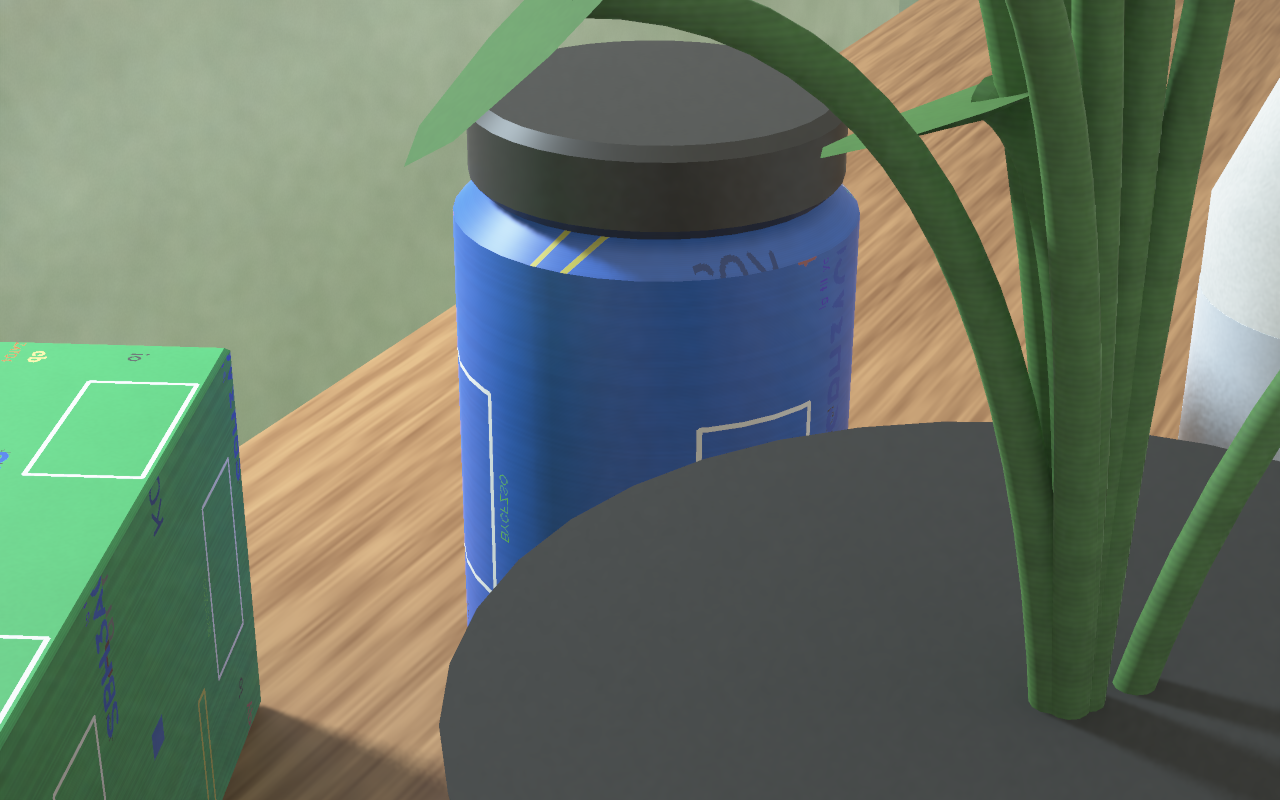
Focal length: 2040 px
Query: How far does the spot at (1246, 87) lie from the point of view of this shot (inches)?
Result: 29.3 inches
Query: depth of the spot at (672, 123)
Give it in inches.
Result: 12.4 inches
Query: Work out how far the spot at (1271, 196) is from the camera's viewpoint. Give it in inches.
Result: 12.4 inches
Query: How much distance separates the camera from the spot at (594, 419) (inches)?
Result: 12.6 inches
Query: what depth is the spot at (1015, 796) at
Give it in inches.
Result: 7.0 inches
Query: Depth estimate for the spot at (670, 418), please. Give it in inches.
Result: 12.6 inches
